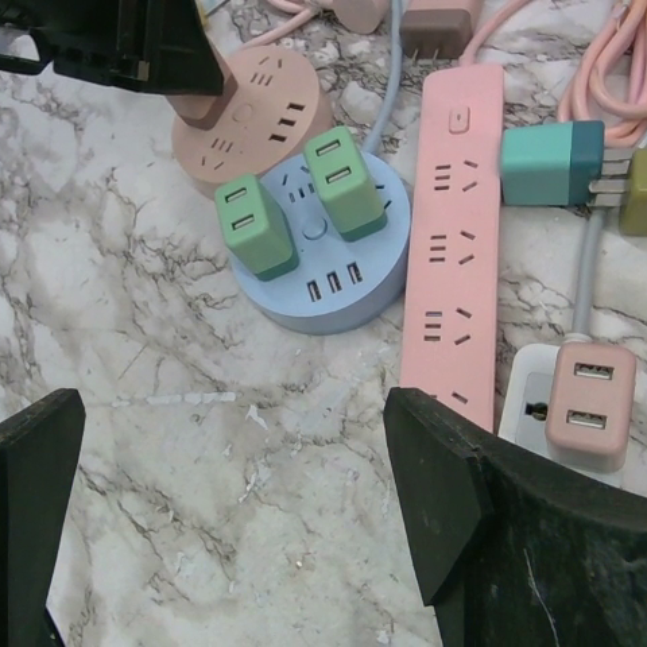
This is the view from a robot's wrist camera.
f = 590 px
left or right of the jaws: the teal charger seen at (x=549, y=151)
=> Relative to my fingers, the teal charger seen at (x=549, y=151) is on my right.
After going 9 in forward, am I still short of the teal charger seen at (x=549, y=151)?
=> No
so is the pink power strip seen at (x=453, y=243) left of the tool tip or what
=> No
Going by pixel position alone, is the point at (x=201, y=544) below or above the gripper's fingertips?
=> In the photo, the point at (x=201, y=544) is below the gripper's fingertips.
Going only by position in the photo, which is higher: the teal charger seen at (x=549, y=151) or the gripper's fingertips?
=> In the photo, the teal charger seen at (x=549, y=151) appears higher than the gripper's fingertips.
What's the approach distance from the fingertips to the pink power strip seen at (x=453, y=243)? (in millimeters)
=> In the pointing direction, the distance still to close between the jaws and the pink power strip seen at (x=453, y=243) is 140 mm.
